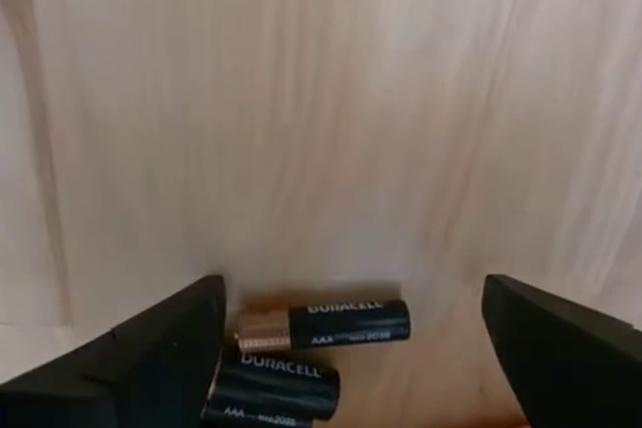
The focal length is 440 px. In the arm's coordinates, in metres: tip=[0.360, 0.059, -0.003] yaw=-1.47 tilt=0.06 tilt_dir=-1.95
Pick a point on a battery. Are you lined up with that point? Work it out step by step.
Battery: pixel (333, 324)
Where the gripper would land: (355, 291)
Offset right in the image: about -0.006 m
Offset up in the image: about -0.006 m
Image right, in the arm's axes = (cos(yaw), sin(yaw)) = (cos(-1.47), sin(-1.47)) = (0.101, -0.995)
Image up, in the arm's axes = (-sin(yaw), cos(yaw)) = (0.995, 0.101)
Move = offset right * image right + offset up * image up = -0.006 * (0.101, -0.995) + (-0.006) * (0.995, 0.101) = (-0.007, 0.005) m
New position = tip + move = (0.360, 0.059) + (-0.007, 0.005) = (0.353, 0.064) m
Length of the move = sqrt((-0.007)^2 + 0.005^2) = 0.009 m
Lined up (within 0.02 m)? 0.009 < 0.02, so yes
